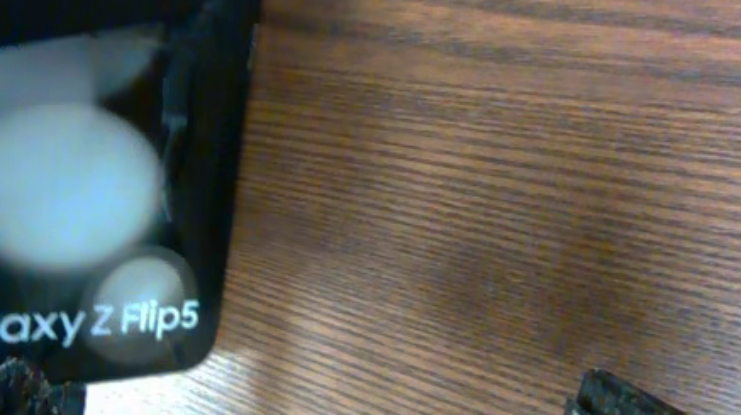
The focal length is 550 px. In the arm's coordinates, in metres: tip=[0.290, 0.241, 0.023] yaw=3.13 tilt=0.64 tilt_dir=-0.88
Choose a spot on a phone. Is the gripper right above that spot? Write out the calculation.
Phone: at (51, 229)
Where the gripper would land: (379, 351)
Offset right in the picture ~ -0.058 m
Offset up in the picture ~ 0.027 m
Picture right, in the arm's axes = (cos(yaw), sin(yaw)) = (cos(3.13), sin(3.13)) = (-1.000, 0.012)
Picture up, in the arm's axes = (-sin(yaw), cos(yaw)) = (-0.012, -1.000)
Move = offset right * picture right + offset up * picture up = -0.058 * (-1.000, 0.012) + 0.027 * (-0.012, -1.000) = (0.058, -0.028) m
Target = tip + move = (0.290, 0.241) + (0.058, -0.028) = (0.348, 0.213) m
Distance to move = sqrt(0.058**2 + (-0.028)**2) = 0.064 m
Lined up (within 0.02 m)? 0.064 >= 0.02, so no
